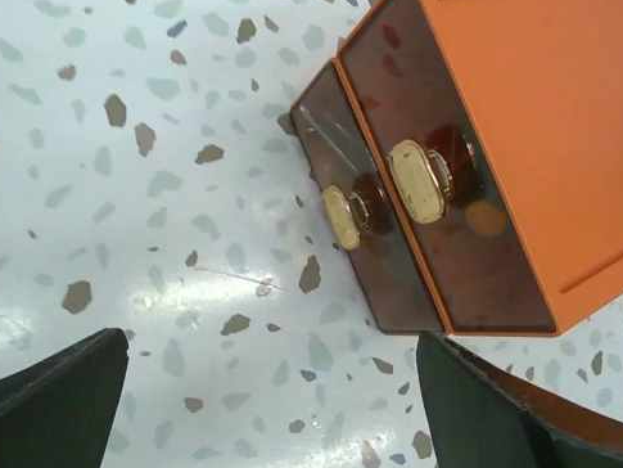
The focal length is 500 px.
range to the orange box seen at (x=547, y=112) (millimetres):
224
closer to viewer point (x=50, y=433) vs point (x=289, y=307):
point (x=50, y=433)
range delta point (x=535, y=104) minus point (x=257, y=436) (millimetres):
-73
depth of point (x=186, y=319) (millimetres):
293
